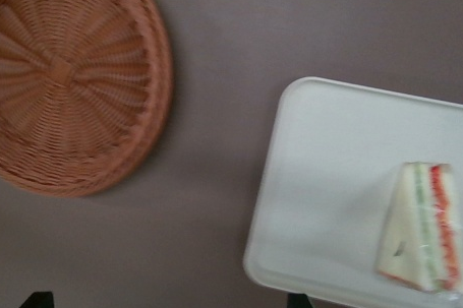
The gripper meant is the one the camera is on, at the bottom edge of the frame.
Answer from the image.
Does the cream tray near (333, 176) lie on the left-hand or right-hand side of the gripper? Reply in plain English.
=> With the gripper as reference, the cream tray near (333, 176) sits to the right.
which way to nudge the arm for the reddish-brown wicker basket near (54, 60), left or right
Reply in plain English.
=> To center on the reddish-brown wicker basket near (54, 60), the arm must translate left.
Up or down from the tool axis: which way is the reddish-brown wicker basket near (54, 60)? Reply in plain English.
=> In the gripper's own frame, pointing straight at the reddish-brown wicker basket near (54, 60) requires the gripper to move up.
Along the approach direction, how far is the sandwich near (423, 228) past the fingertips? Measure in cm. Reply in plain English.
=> In the gripper's forward direction, the gap from the tips to the sandwich near (423, 228) measures 22.2cm.
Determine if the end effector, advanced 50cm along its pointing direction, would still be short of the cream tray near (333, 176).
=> No
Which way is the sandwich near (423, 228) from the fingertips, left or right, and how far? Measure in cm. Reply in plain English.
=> To line the gripper up with the sandwich near (423, 228), it needs to move 23.3cm to the right.
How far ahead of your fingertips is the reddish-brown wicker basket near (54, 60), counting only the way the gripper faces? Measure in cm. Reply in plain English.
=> The along-axis distance from the fingertips to the reddish-brown wicker basket near (54, 60) works out to 34.5cm.
